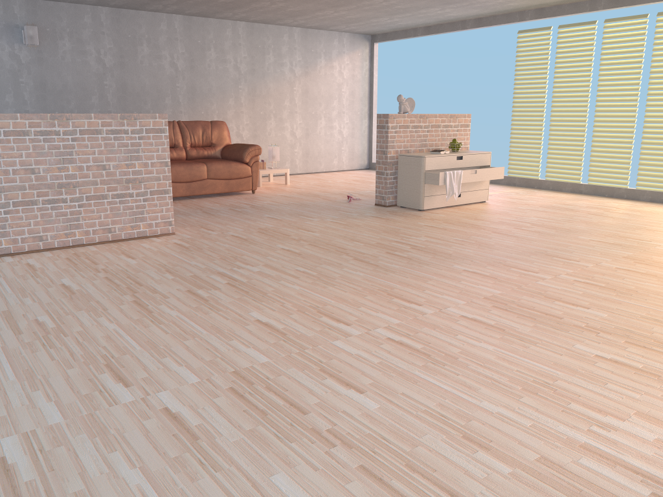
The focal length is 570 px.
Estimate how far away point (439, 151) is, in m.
6.60
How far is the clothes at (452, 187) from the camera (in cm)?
630.8
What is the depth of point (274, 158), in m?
8.74
